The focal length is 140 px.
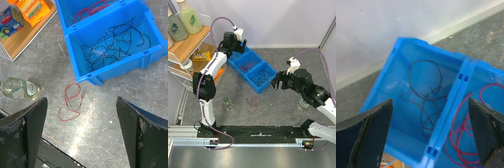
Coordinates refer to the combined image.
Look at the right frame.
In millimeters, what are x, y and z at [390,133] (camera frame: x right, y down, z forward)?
(-63, 105, 297)

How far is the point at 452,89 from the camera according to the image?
0.763 feet

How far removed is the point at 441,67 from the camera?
0.355m

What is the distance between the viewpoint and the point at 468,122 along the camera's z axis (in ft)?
1.027

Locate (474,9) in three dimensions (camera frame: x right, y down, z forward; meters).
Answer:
(0.149, -0.202, 0.360)

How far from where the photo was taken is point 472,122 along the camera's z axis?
0.128 metres

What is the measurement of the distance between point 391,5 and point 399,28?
0.066 metres

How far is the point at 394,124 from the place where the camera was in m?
0.352

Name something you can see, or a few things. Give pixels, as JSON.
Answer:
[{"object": "black wire", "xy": [426, 92]}]

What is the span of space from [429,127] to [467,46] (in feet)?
0.769

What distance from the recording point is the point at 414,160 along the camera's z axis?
224 mm

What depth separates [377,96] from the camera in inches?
10.95

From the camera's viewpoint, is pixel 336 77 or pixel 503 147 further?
pixel 336 77

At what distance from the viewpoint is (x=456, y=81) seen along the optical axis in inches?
9.24

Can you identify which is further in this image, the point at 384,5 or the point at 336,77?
the point at 336,77

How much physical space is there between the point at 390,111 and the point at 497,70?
0.242 meters

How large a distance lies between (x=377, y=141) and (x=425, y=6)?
28.8cm

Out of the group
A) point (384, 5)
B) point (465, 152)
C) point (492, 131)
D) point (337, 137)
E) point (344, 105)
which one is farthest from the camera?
point (344, 105)
